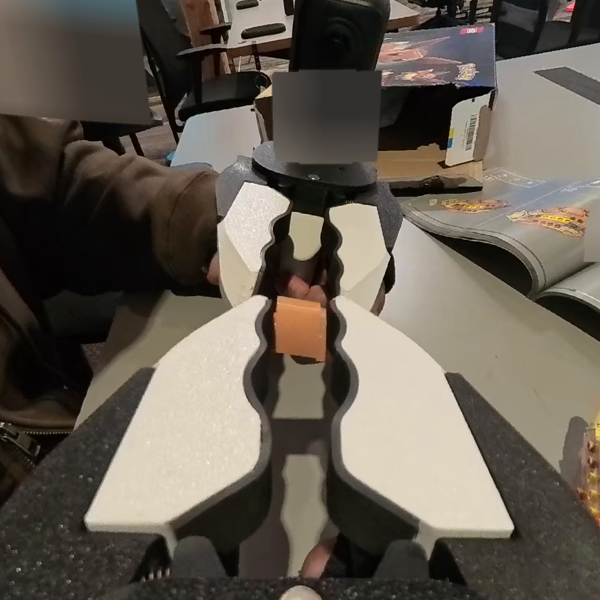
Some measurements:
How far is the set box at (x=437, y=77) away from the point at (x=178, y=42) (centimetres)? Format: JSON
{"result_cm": 217.9}
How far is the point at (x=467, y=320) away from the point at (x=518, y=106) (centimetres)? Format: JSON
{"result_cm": 42.7}
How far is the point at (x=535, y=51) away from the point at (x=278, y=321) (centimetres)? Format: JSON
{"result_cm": 248.7}
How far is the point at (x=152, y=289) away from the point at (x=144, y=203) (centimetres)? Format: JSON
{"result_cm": 7.5}
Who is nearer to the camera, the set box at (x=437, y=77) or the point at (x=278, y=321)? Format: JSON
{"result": "point at (x=278, y=321)"}
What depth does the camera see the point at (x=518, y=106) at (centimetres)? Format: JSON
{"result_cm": 56.9}
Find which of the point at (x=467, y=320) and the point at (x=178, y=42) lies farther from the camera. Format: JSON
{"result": "point at (x=178, y=42)"}
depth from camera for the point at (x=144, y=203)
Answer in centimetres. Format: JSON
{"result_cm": 33.3}
